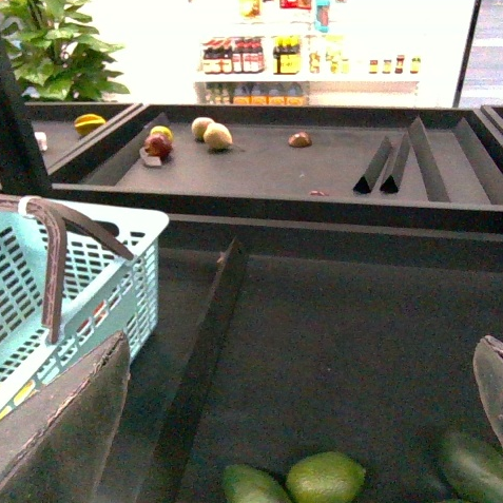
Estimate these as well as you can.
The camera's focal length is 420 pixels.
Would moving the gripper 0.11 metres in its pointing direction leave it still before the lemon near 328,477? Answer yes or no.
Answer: yes
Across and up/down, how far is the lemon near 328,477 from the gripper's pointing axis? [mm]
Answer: right 55 millimetres / down 347 millimetres
